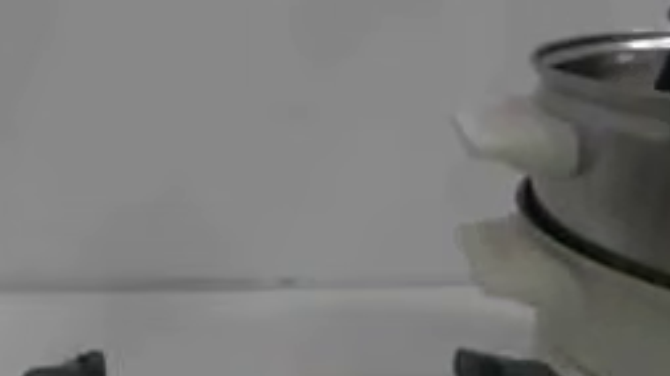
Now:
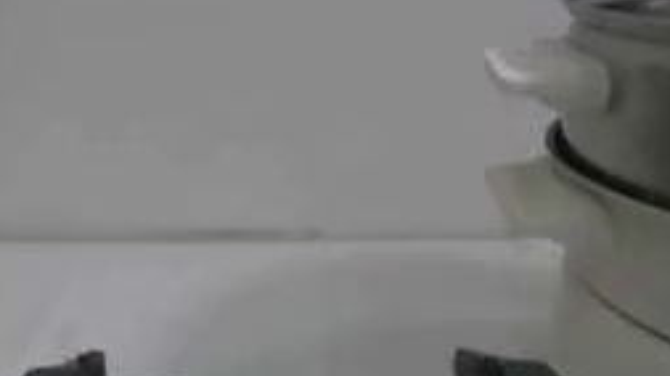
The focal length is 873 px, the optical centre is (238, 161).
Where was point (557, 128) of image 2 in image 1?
[527, 187]
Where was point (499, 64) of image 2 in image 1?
[468, 128]
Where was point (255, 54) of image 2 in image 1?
[228, 103]
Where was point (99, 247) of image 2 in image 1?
[70, 298]
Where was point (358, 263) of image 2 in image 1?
[332, 313]
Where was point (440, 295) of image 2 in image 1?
[414, 346]
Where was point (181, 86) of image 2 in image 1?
[153, 135]
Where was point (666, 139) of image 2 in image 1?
[634, 205]
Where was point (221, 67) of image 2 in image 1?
[193, 116]
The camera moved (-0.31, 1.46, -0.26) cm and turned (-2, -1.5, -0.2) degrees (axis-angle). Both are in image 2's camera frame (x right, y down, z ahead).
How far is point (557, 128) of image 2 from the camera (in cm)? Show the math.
Same point in image 1: (527, 187)
Lens distortion: small
With the camera's turn undone = (527, 187) rotated by (2, 1.5, 0.2) degrees = (552, 158)
Shift in y = 158 - 128 = 30 px
Pixels from centre = 158 - 161 = -3 px
Depth = (focal length * move down - pixels from centre * move ahead) / shift = (873 * 1.46 - (-3) * (-0.26)) / 30 = (1274.58 - 0.78) / 30 = 1273.8 / 30 = 42.5 cm
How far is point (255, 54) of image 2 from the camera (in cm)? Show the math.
Same point in image 1: (228, 103)
Lens distortion: small
With the camera's turn undone = (228, 103) rotated by (2, 1.5, 0.2) degrees = (251, 72)
Shift in y = 72 - 54 = 18 px
Pixels from centre = 72 - 161 = -89 px
Depth = (focal length * move down - pixels from centre * move ahead) / shift = (873 * 1.46 - (-89) * (-0.26)) / 18 = (1274.58 - 23.14) / 18 = 1251.44 / 18 = 69.5 cm
